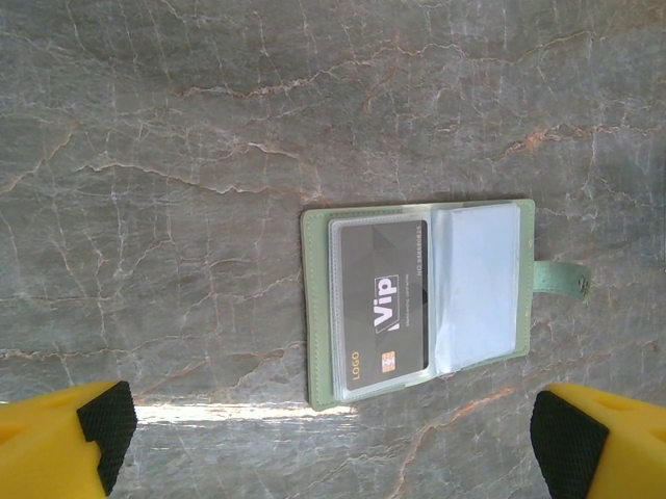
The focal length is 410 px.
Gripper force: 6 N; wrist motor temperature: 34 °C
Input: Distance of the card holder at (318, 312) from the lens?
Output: 20.9 centimeters
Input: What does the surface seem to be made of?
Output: Veined stone, like marble
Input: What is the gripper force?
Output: 6 N
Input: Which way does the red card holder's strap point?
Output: The holder is green; its strap points right.
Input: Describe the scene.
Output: An open, pale green card holder lies on a grey-green veined surface, with a dark card marked "Vip" in a clear sleeve on its left side. The yellow and black fingers of the gripper show at the lower corners, and a bright strip of light crosses the surface near the bottom.
